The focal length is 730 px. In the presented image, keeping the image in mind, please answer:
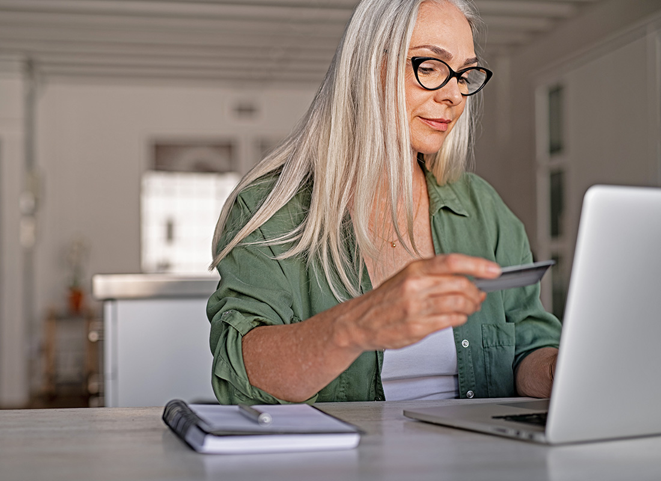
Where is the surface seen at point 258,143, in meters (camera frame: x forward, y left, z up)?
(7.62, 0.75, 1.01)

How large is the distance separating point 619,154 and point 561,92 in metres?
0.79

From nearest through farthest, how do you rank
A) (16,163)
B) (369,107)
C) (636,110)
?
1. (369,107)
2. (636,110)
3. (16,163)

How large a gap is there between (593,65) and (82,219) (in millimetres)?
5102

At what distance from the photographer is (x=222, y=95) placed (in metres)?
7.54

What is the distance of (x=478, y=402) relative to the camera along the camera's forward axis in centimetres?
116

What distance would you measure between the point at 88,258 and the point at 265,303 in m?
6.57

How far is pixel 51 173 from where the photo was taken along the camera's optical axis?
734cm

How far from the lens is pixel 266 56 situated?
6.43 metres

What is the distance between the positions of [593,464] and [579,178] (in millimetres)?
4301

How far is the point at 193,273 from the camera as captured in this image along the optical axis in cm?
752

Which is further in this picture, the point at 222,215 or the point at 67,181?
the point at 67,181

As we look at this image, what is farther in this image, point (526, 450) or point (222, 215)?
point (222, 215)

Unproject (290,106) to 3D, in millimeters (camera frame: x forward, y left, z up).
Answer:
(7691, 421, 1416)

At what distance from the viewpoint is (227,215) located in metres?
1.45

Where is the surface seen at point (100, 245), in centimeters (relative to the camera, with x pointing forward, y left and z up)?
(738, 232, -5)

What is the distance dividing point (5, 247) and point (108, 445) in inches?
244

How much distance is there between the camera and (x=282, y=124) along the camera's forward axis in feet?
25.2

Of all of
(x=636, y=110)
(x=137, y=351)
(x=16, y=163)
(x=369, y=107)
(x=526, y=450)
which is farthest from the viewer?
(x=16, y=163)

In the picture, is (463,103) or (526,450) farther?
(463,103)

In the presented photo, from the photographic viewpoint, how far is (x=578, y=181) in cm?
478

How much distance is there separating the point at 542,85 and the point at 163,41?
298cm

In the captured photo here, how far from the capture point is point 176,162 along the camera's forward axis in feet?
24.6
